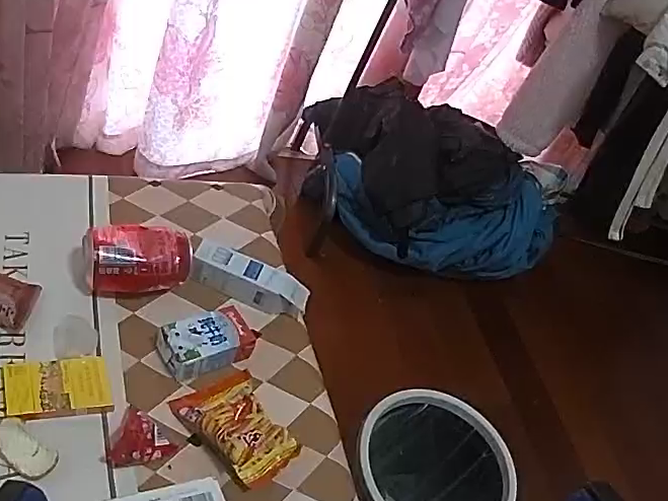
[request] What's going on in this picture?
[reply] A table with a checkered covering holds packets and other small items, beside a brown floor with a heap of dark and blue fabric near pink curtains.
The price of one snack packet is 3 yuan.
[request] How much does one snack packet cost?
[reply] One snack packet costs 3 yuan.
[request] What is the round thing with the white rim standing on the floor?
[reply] Looks like a bin
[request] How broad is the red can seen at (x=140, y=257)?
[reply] 75 millimeters
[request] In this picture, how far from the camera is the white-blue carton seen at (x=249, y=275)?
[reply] 663 millimeters
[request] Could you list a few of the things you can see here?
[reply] Snack packets, cartons, curtains, clothes
